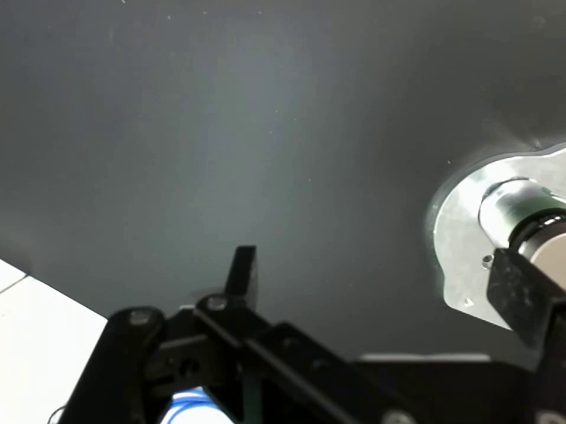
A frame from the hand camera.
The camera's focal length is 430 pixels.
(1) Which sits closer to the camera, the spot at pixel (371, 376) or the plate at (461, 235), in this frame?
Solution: The spot at pixel (371, 376), it seems.
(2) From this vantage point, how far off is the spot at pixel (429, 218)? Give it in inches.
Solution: Roughly 16.6 in from the viewpoint.
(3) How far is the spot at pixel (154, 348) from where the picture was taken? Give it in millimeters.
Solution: Somewhere near 100 mm.
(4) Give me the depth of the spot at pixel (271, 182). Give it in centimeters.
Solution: About 43.7 cm.
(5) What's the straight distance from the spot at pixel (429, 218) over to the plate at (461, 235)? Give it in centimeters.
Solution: ~3.5 cm
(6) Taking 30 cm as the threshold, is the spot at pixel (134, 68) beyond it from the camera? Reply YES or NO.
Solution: YES.
